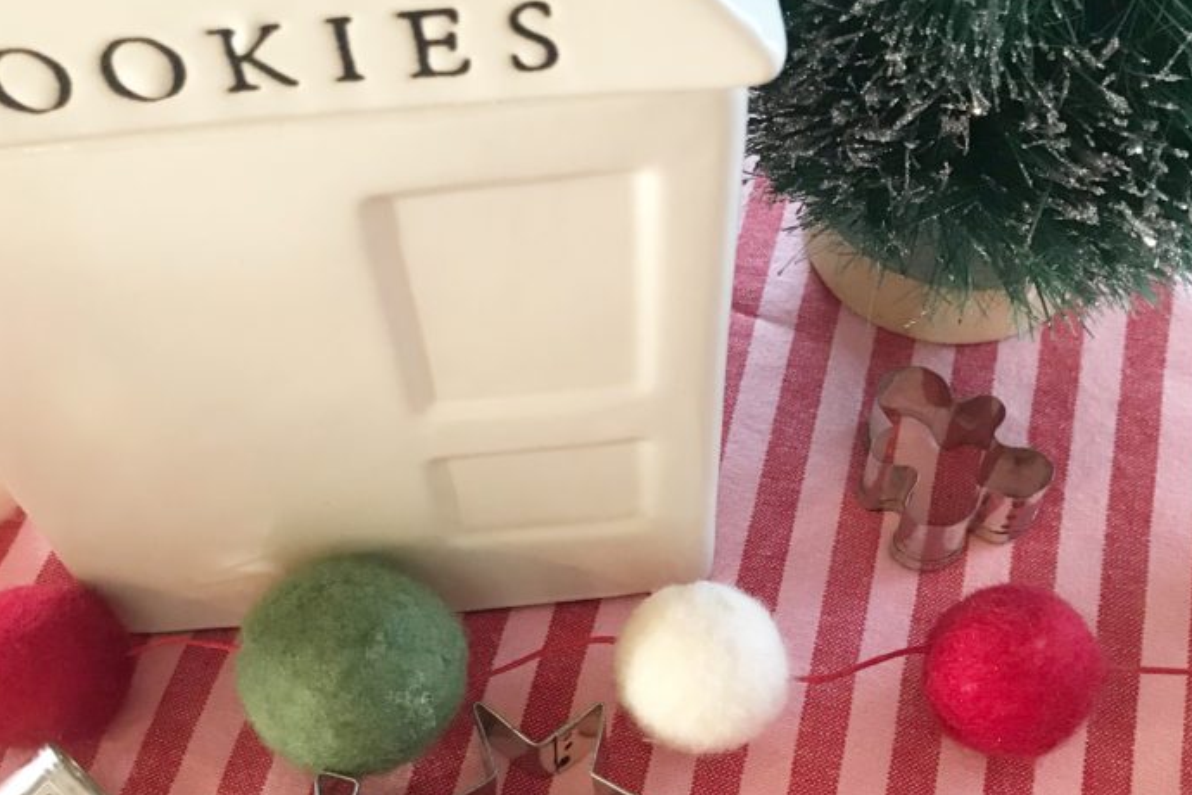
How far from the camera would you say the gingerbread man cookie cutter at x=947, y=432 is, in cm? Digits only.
40.5

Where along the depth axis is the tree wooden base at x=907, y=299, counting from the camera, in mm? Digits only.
422

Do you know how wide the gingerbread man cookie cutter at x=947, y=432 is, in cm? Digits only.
3.6

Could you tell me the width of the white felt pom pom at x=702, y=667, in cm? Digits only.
3.4

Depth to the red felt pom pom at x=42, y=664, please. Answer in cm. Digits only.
37.1

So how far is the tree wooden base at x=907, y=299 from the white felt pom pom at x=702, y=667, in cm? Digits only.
11.3

